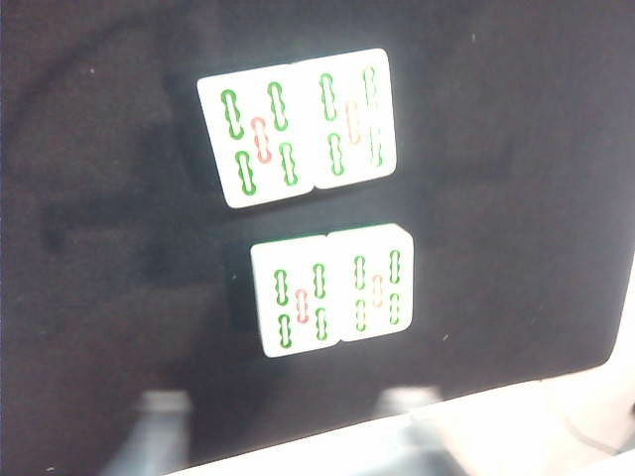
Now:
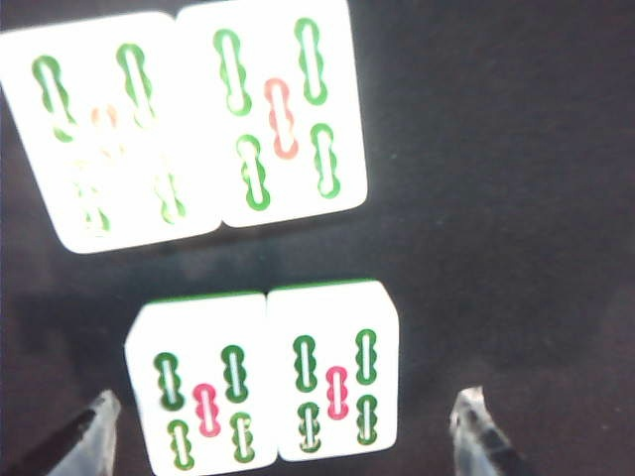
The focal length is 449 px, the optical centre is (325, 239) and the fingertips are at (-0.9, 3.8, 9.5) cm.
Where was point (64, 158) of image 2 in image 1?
[234, 148]
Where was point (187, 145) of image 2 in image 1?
[301, 139]
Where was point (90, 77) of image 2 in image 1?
[252, 102]
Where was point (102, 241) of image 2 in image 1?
[250, 199]
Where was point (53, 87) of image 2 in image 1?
[231, 107]
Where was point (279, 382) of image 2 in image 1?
[344, 284]
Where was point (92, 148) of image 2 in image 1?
[250, 142]
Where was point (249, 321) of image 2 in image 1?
[327, 248]
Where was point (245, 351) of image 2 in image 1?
[325, 266]
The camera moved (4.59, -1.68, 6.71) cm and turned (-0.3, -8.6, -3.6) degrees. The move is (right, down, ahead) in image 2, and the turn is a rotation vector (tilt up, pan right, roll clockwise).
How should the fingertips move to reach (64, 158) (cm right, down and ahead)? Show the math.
Same point in image 1: (234, 148)
Lens distortion: small
With the camera's turn undone = (234, 148) rotated by (0.3, 8.6, 3.6) degrees = (308, 144)
Disparity in x = 308 - 64 = 244 px
Pixels from centre = 308 - 325 = -17 px
Depth = (focal length * move right - pixels from centre * move ahead) / disparity = (449 * 4.59 - (-17) * 6.71) / 244 = (2060.91 - (-114.07)) / 244 = 2174.98 / 244 = 8.9 cm
Right of the camera = (x - centre x) * depth / focal length = (64 - 325) * 8.9 / 449 = -5.2 cm
Down from the camera = (y - centre y) * depth / focal length = (158 - 239) * 8.9 / 449 = -1.6 cm
From the fingertips = (right, down, depth) - fingertips = (-5.2, -1.6, 8.9) - (-0.9, 3.8, 9.5) = (-4.3, -5.4, -0.6) cm
Between the fingers? no
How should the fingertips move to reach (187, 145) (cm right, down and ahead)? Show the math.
Same point in image 1: (301, 139)
Lens distortion: small
With the camera's turn undone = (301, 139) rotated by (0.3, 8.6, 3.6) degrees = (375, 137)
Disparity in x = 375 - 187 = 188 px
Pixels from centre = 375 - 325 = 50 px
Depth = (focal length * move right - pixels from centre * move ahead) / disparity = (449 * 4.59 - 50 * 6.71) / 188 = (2060.91 - 335.5) / 188 = 1725.41 / 188 = 9.2 cm
Right of the camera = (x - centre x) * depth / focal length = (187 - 325) * 9.2 / 449 = -2.8 cm
Down from the camera = (y - centre y) * depth / focal length = (145 - 239) * 9.2 / 449 = -1.9 cm
From the fingertips = (right, down, depth) - fingertips = (-2.8, -1.9, 9.2) - (-0.9, 3.8, 9.5) = (-1.9, -5.7, -0.3) cm
Between the fingers? no
